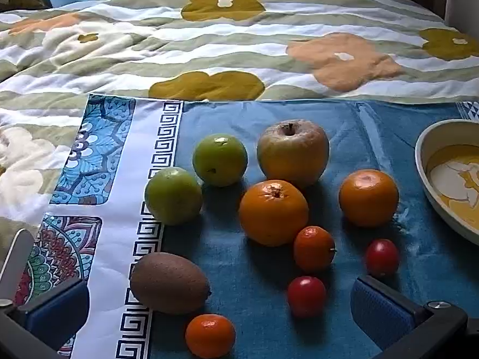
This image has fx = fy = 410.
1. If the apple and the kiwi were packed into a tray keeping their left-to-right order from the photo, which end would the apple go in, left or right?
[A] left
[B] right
B
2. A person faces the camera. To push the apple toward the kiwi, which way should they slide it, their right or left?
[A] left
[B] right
B
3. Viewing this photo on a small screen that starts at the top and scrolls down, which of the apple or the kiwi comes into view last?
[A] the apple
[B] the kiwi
B
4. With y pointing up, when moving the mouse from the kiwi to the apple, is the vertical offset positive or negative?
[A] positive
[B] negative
A
